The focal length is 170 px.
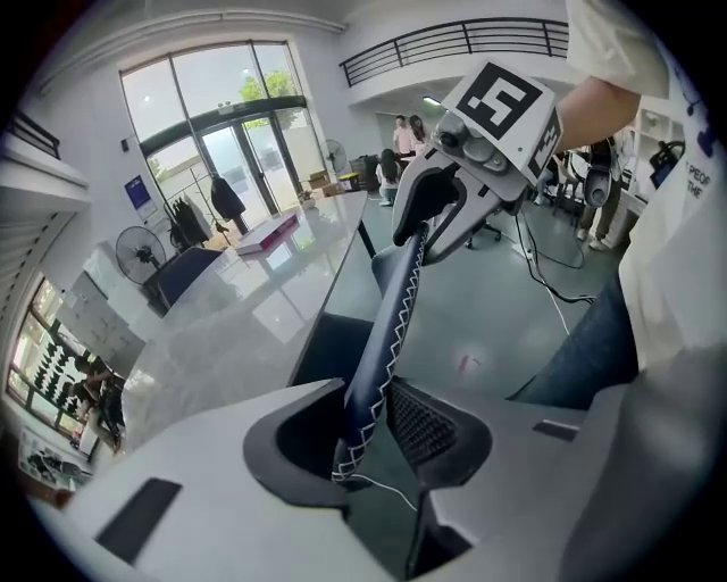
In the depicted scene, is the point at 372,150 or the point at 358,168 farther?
the point at 372,150

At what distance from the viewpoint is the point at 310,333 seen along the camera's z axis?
0.23m

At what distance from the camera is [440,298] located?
114.6cm

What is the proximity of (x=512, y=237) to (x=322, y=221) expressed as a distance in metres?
1.92

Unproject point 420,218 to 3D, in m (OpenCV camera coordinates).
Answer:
(0.068, -0.090, 0.190)

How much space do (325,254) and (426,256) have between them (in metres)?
0.27

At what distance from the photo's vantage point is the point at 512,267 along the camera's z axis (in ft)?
3.79

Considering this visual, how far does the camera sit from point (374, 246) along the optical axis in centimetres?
185.4

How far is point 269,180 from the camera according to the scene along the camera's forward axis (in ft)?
9.51

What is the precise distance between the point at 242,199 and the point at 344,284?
9.908ft

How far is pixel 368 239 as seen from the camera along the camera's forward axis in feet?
3.25

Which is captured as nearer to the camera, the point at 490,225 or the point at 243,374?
the point at 243,374

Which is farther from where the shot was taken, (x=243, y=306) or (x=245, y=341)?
(x=243, y=306)

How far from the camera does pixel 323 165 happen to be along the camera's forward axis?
11.723 ft

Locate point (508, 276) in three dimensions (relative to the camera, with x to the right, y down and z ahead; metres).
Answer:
(1.127, -0.137, 1.110)

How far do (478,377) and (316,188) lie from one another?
13.322 ft

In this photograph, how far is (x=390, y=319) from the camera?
0.12 metres

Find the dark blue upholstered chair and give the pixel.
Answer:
(393,308)
